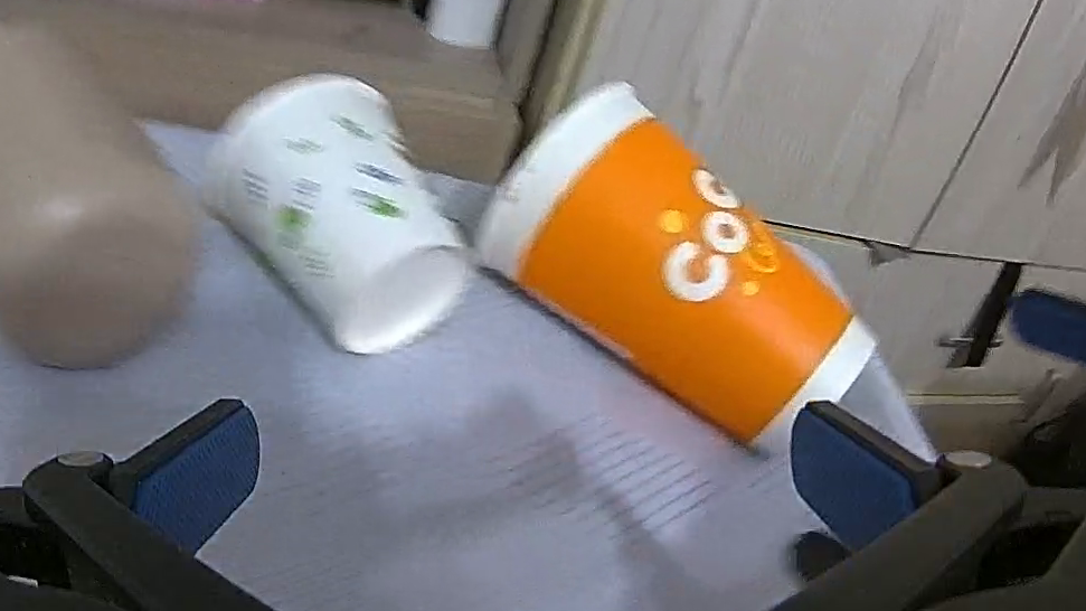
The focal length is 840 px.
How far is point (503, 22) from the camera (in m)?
0.711
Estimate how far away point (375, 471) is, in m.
0.244
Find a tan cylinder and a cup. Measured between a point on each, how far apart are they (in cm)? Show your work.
Tan cylinder: at (79, 236), depth: about 20.5 cm
Cup: at (607, 216), depth: about 28.2 cm
Difference in the image plane: about 14.9 cm
Depth difference = 28.2 - 20.5 = 7.7 cm
Total distance = sqrt(difference in the image plane^2 + depth difference^2) = sqrt(14.9^2 + 7.7^2) = 16.8 cm
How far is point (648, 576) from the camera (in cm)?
23.7
